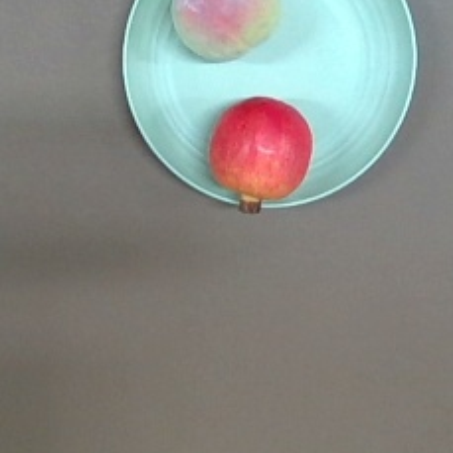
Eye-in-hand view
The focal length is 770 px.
Query: Would you mind estimating how wide the pomegranate at (262, 141) is? Give it in centimeters.
Result: 7.7 cm
Query: How far away from the viewer does the blushed round fruit at (226, 6) sit? Give it in centimeters.
Result: 53.1 cm
Query: Distance between the pomegranate at (262, 141) and the green plate at (341, 56) please
Give it in centimeters.
Result: 10.6 cm
